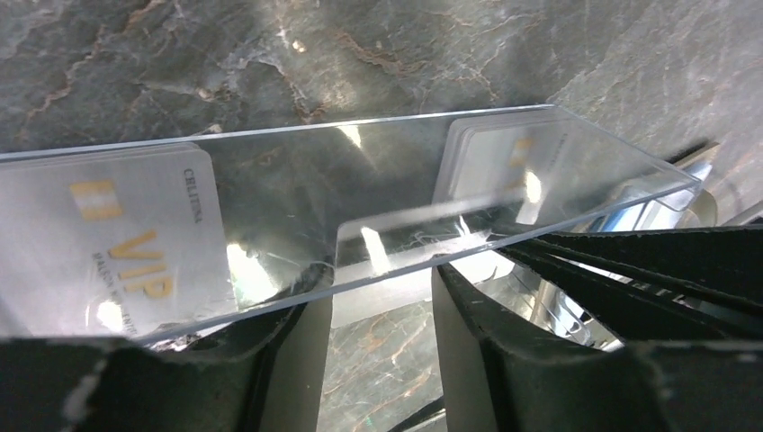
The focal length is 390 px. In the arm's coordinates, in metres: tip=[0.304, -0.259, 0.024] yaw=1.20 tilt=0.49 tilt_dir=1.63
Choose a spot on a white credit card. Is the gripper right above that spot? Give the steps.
White credit card: pixel (115, 260)
Where the gripper would land: (372, 251)
Offset right in the image ≈ -0.079 m
Offset up in the image ≈ 0.032 m (measured parallel to the ground, though from here the point appears below the landing spot)
Image right, in the arm's axes = (cos(yaw), sin(yaw)) = (cos(1.20), sin(1.20)) = (0.362, 0.932)
Image up, in the arm's axes = (-sin(yaw), cos(yaw)) = (-0.932, 0.362)
Move = offset right × image right + offset up × image up = -0.079 × (0.362, 0.932) + 0.032 × (-0.932, 0.362) = (-0.058, -0.062) m
New position = tip + move = (0.304, -0.259) + (-0.058, -0.062) = (0.246, -0.321) m
Distance to move = √((-0.058)² + (-0.062)²) = 0.085 m
Lined up (within 0.02 m)? 0.085 ≥ 0.02, so no
